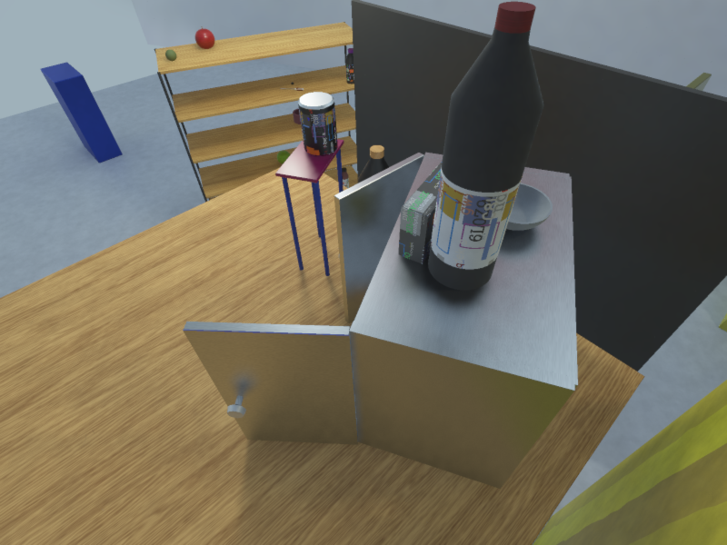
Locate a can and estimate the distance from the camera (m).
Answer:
[318, 123], 0.819 m

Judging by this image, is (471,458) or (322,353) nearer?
(322,353)

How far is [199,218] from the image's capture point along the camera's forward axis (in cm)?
121.4

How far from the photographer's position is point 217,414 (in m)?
0.79

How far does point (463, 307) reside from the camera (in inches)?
20.23

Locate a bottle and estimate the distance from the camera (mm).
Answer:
(485, 153), 390 mm

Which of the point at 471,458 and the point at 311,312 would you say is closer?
the point at 471,458

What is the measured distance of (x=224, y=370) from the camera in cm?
56.6

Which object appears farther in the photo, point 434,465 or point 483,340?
point 434,465

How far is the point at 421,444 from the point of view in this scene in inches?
26.18

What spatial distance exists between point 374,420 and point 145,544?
41.5 centimetres

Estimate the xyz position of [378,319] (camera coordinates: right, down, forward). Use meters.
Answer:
(0.019, 0.058, 0.504)

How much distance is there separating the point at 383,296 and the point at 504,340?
0.16 meters

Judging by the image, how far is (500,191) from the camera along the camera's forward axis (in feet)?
1.38

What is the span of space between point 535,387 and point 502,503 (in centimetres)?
34.4

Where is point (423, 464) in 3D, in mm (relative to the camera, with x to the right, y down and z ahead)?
(108, 342, 721)

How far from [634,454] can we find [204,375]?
3.283 ft

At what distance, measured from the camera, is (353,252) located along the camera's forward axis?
0.79 metres

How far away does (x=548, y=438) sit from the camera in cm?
74.8
